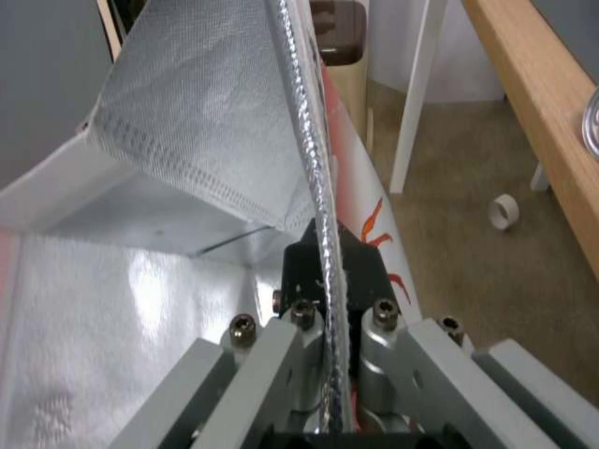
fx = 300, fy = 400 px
Ranking point <395, 319> and point <391, 172> by depth, the farther comes out as point <391, 172>.
Checking point <548, 284> against point <503, 136>, the one with less depth is point <548, 284>.
By my estimate, point <525, 288> is 35.5 inches from the camera.
As the crow flies, point <391, 172> to point <395, 319> is 45.3 inches.
Point <548, 284> lies at a distance from point <525, 288> of about 2.8 inches.
The vector from point <581, 205> to point <503, 136> has a length of 48.7 inches.
